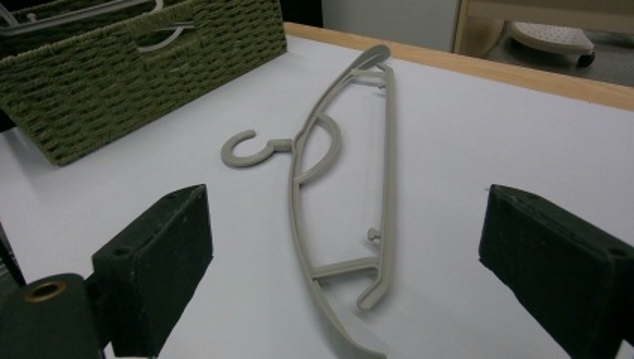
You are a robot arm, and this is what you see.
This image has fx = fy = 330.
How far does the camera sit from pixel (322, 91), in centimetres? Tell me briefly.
From the lens, pixel (322, 91) is about 43cm away.
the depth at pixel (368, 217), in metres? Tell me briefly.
Looking through the camera, pixel (368, 217) is about 0.27m away.
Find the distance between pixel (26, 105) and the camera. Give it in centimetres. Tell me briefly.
From where the picture was taken, pixel (26, 105) is about 34cm away.
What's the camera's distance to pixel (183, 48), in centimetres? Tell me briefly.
Pixel (183, 48) has a depth from the camera of 43cm.
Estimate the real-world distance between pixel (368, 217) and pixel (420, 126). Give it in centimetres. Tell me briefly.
The real-world distance between pixel (368, 217) and pixel (420, 126) is approximately 14cm.
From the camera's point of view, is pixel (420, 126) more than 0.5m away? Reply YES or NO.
NO
